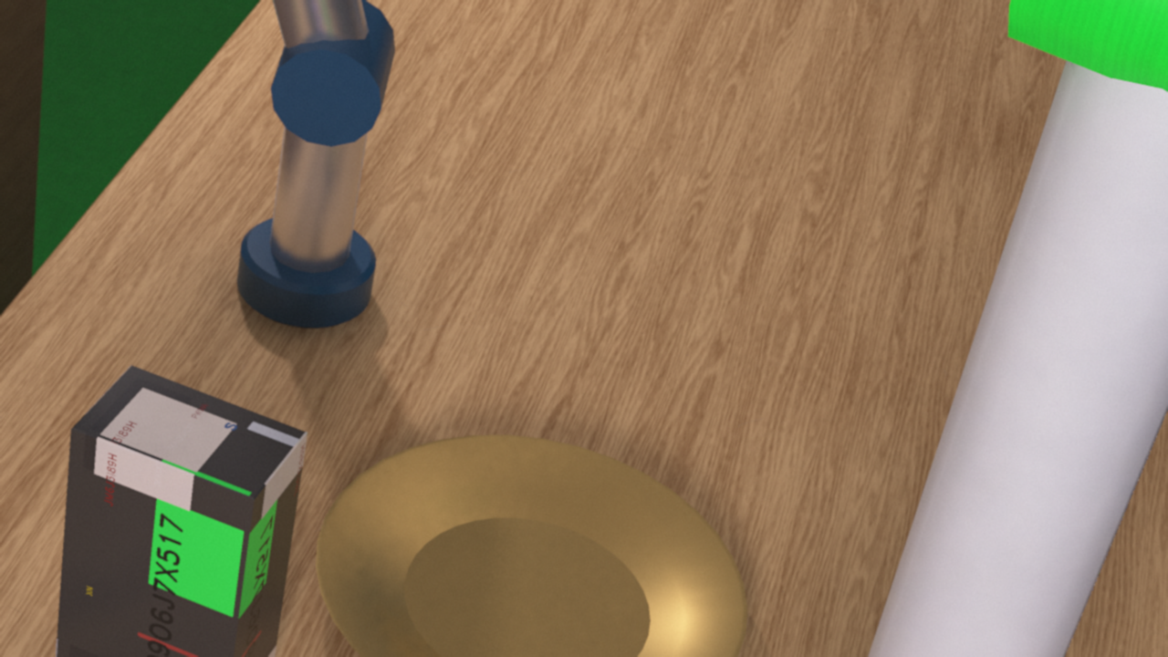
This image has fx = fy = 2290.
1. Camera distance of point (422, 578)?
134 cm
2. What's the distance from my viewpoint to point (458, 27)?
188 cm
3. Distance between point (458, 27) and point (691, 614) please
70 cm
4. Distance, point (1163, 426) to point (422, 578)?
57 cm
